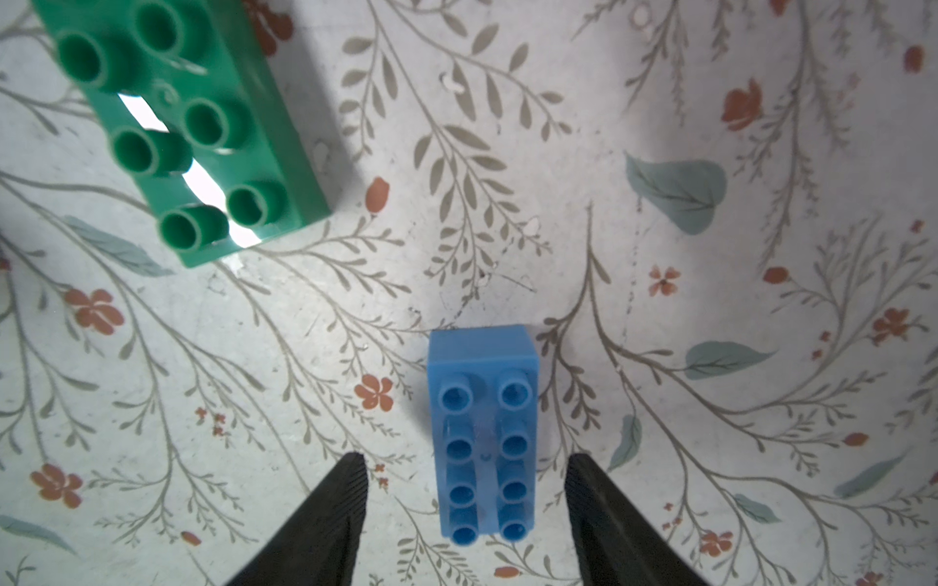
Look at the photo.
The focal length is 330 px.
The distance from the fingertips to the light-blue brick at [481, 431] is 1.2 centimetres.
